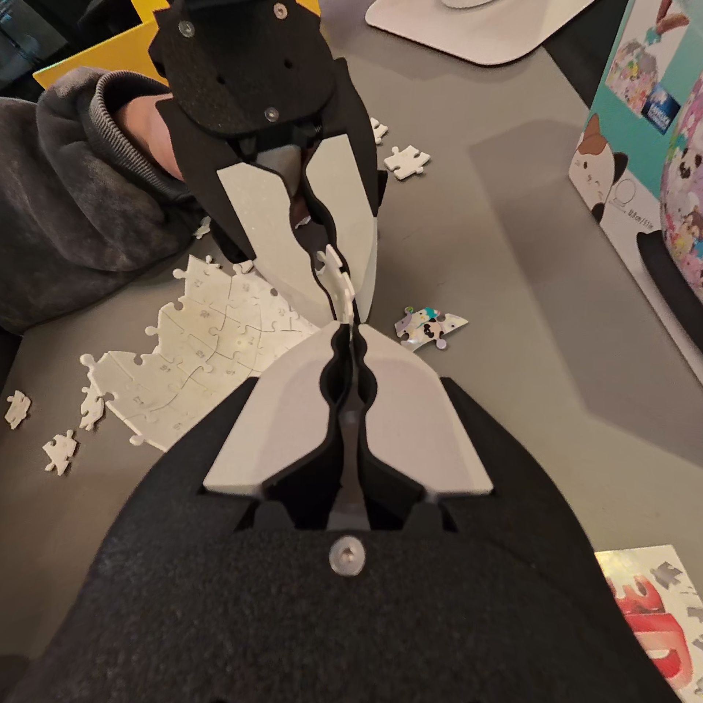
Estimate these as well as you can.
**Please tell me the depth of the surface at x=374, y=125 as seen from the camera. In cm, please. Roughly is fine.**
approx. 27 cm

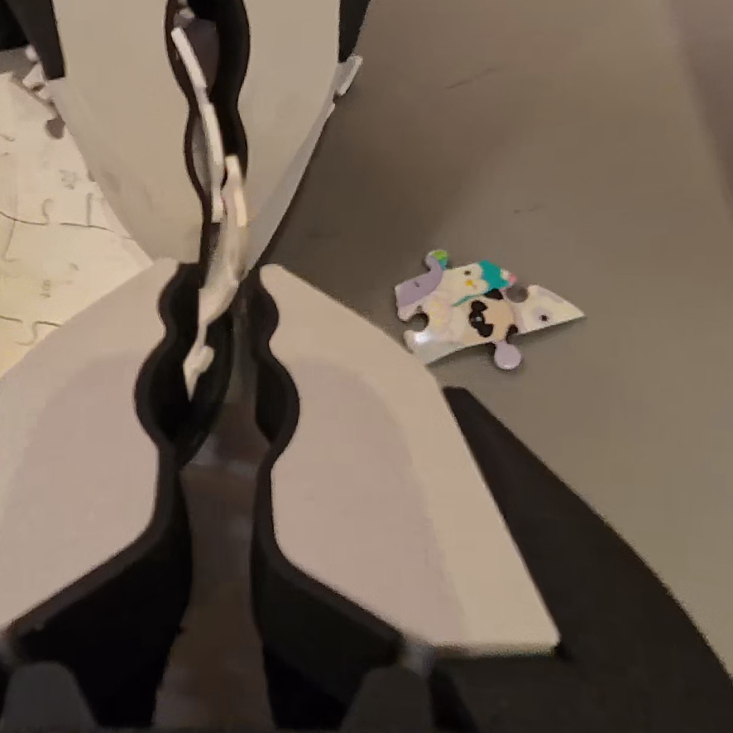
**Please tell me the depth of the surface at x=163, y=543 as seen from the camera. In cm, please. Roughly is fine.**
approx. 7 cm

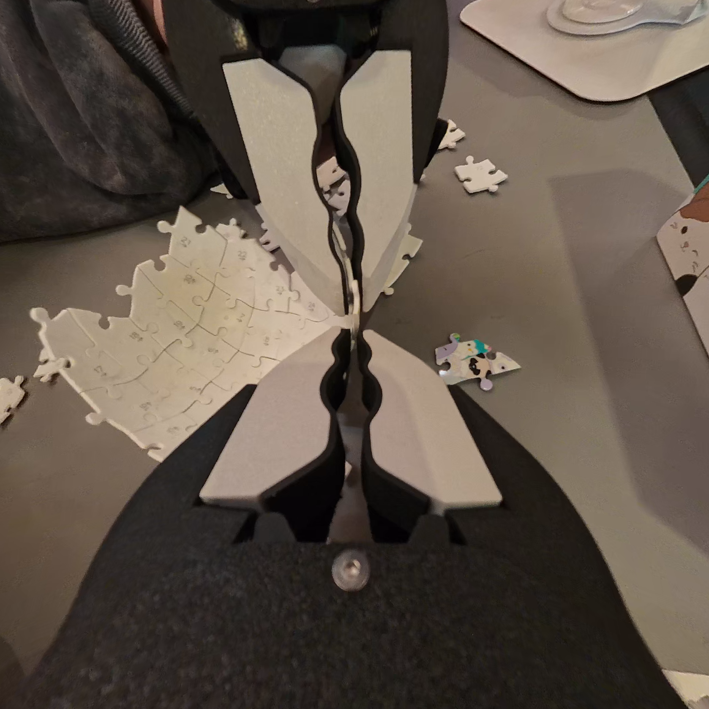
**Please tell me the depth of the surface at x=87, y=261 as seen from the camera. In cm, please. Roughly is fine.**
approx. 27 cm

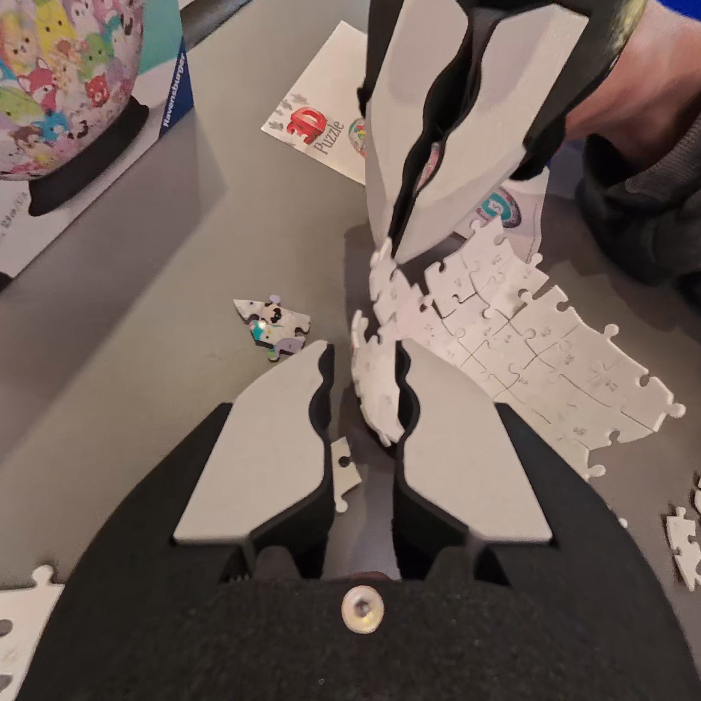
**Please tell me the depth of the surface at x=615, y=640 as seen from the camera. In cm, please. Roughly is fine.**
approx. 4 cm

